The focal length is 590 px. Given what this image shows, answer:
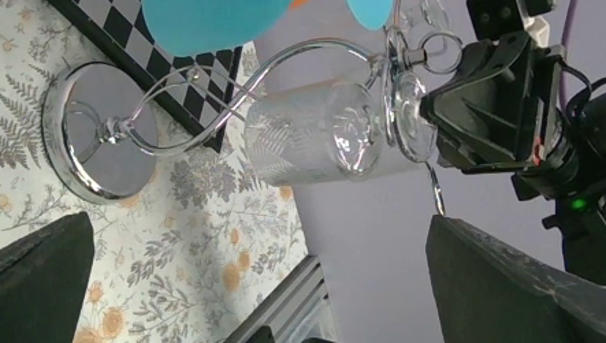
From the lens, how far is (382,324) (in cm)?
101.6

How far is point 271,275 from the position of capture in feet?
2.865

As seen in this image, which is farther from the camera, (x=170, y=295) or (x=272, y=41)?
(x=272, y=41)

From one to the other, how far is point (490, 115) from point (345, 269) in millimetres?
641

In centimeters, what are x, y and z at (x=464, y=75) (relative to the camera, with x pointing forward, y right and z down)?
(42.2, 11.4, -6.8)

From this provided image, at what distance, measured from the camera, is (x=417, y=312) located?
983mm

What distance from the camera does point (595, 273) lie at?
482mm

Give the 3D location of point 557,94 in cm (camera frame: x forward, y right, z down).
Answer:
(43.6, 18.4, -5.6)

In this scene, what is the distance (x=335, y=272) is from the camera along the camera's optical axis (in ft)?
3.350

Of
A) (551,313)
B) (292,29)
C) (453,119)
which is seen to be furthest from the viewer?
(292,29)

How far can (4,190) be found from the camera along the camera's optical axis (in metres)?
0.488

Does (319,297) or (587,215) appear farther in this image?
(319,297)

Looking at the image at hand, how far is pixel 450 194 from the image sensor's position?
0.906 m

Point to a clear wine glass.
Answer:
(316,133)

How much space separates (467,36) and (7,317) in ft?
2.666

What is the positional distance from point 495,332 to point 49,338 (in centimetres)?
8.7

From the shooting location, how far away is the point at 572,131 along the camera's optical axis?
465mm

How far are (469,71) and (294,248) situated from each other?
0.578m
